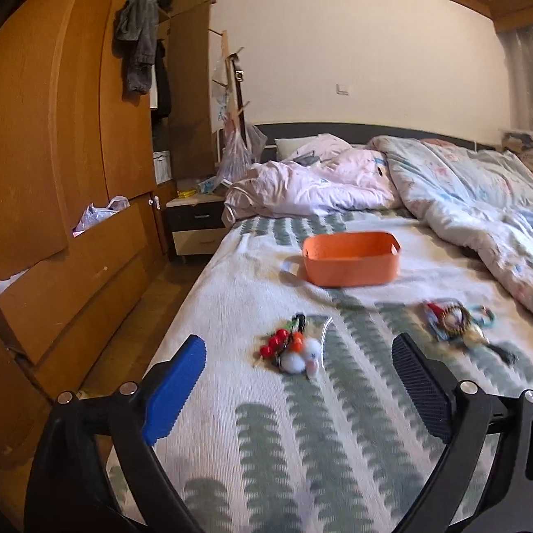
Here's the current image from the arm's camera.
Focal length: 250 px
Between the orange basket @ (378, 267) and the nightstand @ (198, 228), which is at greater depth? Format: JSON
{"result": "nightstand"}
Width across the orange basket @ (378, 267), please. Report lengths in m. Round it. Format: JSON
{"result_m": 0.18}
